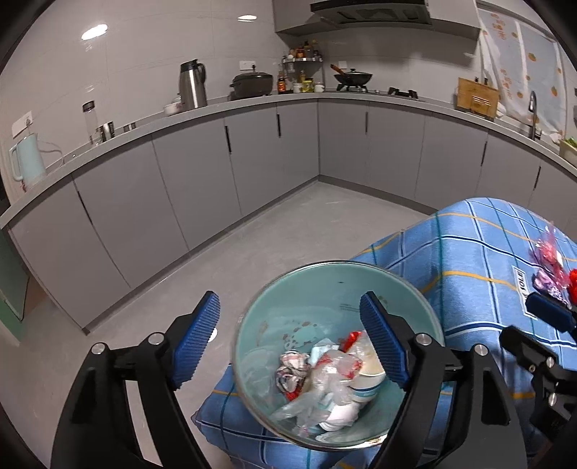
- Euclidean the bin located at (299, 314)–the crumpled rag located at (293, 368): 90 millimetres.
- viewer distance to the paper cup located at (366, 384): 256 millimetres.
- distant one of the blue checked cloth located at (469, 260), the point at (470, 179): The point at (470, 179).
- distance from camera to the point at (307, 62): 1721 millimetres.
